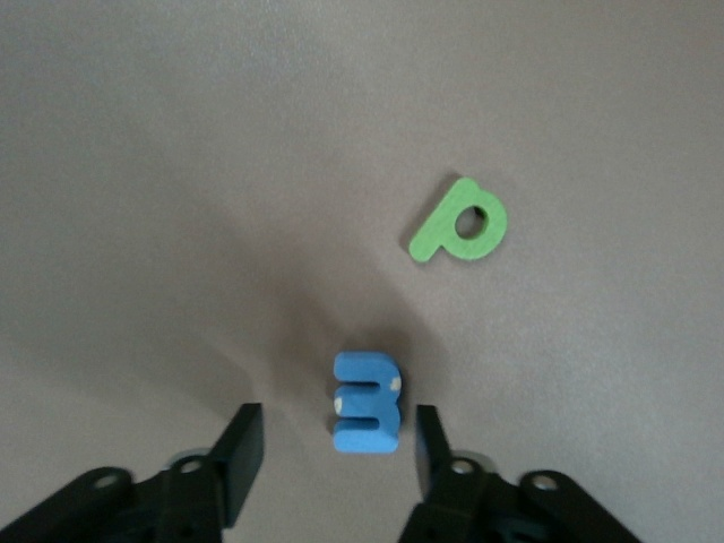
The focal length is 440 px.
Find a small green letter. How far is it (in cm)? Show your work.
Pixel: (438, 232)
Edges: (433, 211), (487, 253)
Span in pixels = sqrt((487 - 433)^2 + (253 - 211)^2) = 68 px
Actual span ≈ 2.3 cm
Depth = focal length * actual span / span in pixels = 440 * 2.3 / 68 = 14.9 cm
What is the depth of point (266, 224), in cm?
15.2
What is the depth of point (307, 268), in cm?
15.4
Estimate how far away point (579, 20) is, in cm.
14.2
